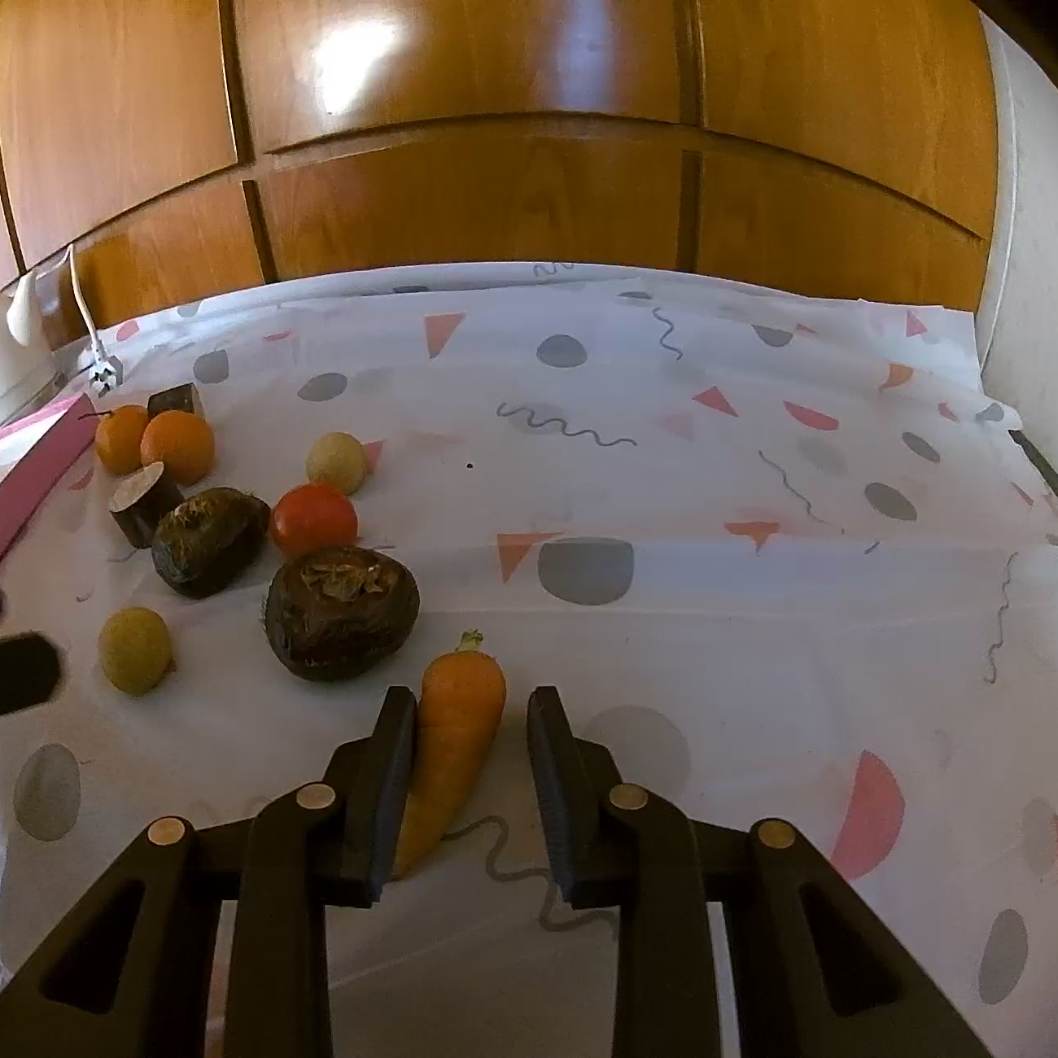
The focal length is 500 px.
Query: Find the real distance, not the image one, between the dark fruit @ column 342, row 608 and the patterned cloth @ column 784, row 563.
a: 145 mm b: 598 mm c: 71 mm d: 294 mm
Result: a
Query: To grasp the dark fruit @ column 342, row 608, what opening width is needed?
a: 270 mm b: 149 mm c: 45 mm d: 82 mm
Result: c
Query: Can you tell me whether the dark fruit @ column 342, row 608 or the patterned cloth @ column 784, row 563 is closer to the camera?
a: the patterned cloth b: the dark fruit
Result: b
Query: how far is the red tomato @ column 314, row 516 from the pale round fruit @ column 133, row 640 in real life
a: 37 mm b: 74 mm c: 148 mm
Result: b
